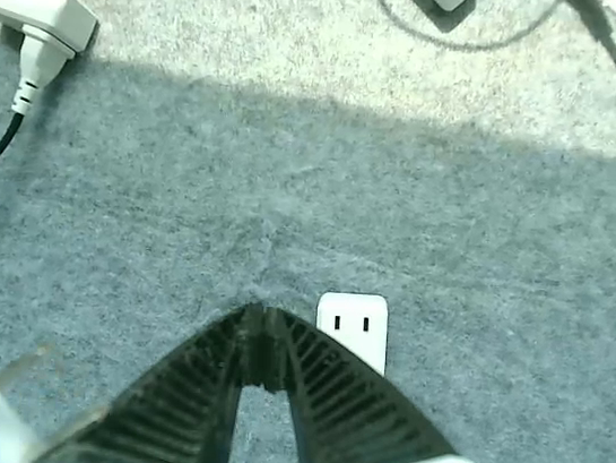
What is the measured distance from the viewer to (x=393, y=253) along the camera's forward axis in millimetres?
236

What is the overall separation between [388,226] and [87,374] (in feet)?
0.525

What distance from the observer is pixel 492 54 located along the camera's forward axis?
23.6 centimetres

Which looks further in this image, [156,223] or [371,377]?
[156,223]

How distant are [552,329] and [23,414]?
0.251 metres

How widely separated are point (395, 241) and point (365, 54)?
0.089 meters

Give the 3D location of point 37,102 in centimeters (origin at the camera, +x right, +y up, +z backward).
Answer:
(-13.3, 6.4, -25.1)

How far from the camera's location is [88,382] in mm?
246

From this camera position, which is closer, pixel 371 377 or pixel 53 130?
pixel 371 377

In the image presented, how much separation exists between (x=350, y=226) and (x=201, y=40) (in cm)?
11.6

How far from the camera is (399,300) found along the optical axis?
23.5 centimetres

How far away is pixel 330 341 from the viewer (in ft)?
0.359

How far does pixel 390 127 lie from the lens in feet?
0.781

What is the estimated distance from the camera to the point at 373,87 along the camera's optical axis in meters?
0.239

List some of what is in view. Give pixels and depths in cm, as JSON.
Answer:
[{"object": "white socket", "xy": [353, 328], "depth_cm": 21.5}]

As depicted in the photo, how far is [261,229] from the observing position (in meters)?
0.240

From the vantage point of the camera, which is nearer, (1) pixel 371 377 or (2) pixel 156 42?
(1) pixel 371 377

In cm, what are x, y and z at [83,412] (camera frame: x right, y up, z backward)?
(-10.8, -8.7, -24.6)
